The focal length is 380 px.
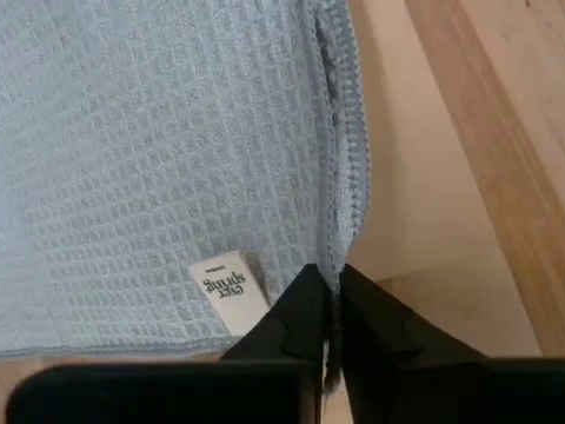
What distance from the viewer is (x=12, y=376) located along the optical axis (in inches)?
10.06

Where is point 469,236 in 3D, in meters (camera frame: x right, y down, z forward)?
(0.049, 0.006, 0.098)

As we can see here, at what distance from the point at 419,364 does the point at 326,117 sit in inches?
3.13

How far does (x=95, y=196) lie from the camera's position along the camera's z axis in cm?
18.0

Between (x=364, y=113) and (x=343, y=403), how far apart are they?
0.092 m

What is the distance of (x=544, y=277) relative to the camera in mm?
90

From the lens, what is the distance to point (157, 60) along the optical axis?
146mm

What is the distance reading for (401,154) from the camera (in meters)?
0.104

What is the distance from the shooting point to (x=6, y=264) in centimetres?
23.4

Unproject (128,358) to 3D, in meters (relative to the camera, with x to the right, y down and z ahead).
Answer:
(-0.074, 0.070, 0.184)

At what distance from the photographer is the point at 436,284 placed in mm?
103

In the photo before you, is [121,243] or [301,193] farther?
[121,243]

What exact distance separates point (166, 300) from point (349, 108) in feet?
0.363

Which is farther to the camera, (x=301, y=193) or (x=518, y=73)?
(x=301, y=193)

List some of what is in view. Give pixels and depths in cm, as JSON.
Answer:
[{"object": "small white label", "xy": [226, 289], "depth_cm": 14.6}]

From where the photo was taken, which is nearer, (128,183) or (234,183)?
(234,183)

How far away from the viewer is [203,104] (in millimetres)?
138

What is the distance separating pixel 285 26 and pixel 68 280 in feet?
0.556
